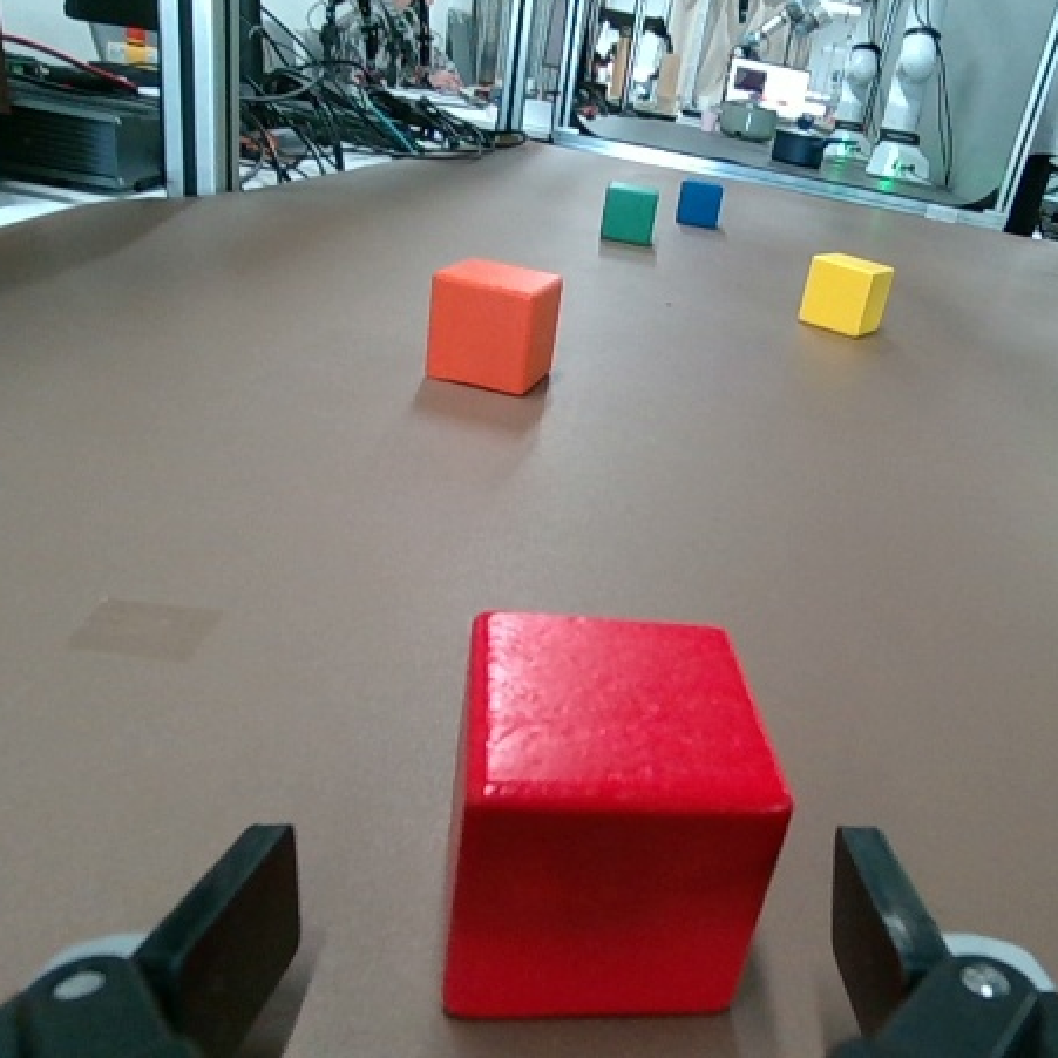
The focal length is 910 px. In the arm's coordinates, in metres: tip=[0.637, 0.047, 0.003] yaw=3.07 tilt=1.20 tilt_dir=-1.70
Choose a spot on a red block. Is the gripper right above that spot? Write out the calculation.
Red block: at (625, 805)
Going straight down, the gripper lands at: (567, 848)
Gap right in the image ≈ 0.006 m
Gap up in the image ≈ -0.022 m, ignoring height (the point only appears above the landing spot because of the viewpoint)
Image right, in the arm's axes = (cos(yaw), sin(yaw)) = (cos(3.07), sin(3.07)) = (-0.997, 0.072)
Image up, in the arm's axes = (-sin(yaw), cos(yaw)) = (-0.072, -0.997)
Move = gap right · image right + gap up · image up = 0.006 · (-0.997, 0.072) + (-0.022) · (-0.072, -0.997) = (-0.004, 0.022) m
New position = tip + move = (0.637, 0.047) + (-0.004, 0.022) = (0.633, 0.069) m
Distance to move = √((-0.004)² + 0.022²) = 0.022 m
Lined up (within 0.02 m)? 0.022 ≥ 0.02, so no
